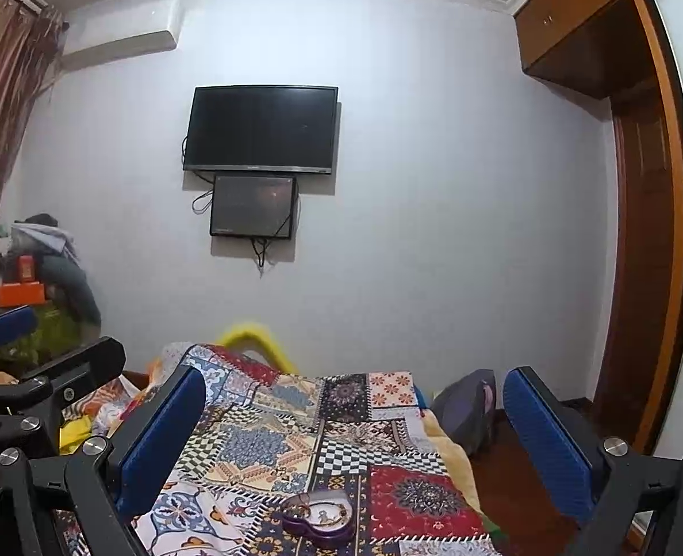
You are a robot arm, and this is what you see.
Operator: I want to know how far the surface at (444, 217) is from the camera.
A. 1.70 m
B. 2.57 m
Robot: A
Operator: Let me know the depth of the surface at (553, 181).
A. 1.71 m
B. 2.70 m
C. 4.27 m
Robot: A
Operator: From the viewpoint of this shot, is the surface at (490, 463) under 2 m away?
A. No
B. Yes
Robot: B
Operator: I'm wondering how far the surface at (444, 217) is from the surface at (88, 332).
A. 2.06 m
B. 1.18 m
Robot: A
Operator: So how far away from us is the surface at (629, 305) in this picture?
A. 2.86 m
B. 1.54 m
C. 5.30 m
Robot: B
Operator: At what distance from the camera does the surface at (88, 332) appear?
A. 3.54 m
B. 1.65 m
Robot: B
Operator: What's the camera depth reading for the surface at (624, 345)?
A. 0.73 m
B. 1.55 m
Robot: B
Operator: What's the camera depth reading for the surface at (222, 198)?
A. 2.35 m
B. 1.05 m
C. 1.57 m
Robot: C
